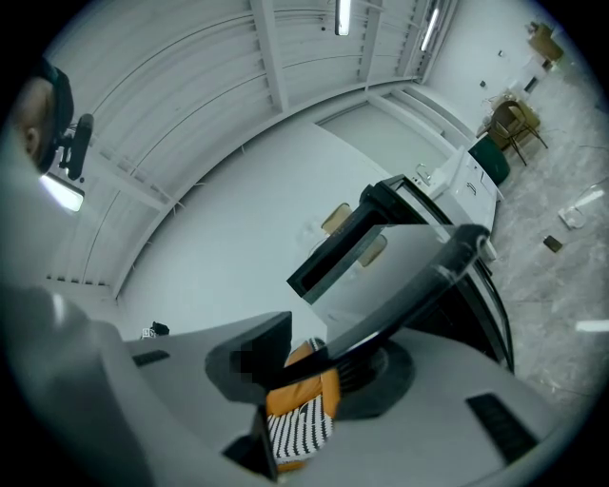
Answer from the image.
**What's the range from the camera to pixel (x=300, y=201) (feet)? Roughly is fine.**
4

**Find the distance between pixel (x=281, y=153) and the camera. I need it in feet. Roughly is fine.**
5

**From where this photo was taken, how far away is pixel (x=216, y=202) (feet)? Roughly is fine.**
5

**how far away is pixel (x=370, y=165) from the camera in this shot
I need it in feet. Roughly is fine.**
5

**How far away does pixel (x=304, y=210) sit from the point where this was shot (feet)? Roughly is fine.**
4

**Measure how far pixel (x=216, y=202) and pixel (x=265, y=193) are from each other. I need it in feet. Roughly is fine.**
2

